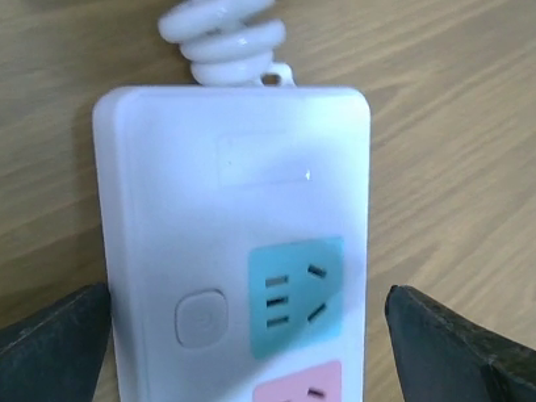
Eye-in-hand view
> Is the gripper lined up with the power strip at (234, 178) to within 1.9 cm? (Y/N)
N
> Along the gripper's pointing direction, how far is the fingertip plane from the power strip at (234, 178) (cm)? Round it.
1
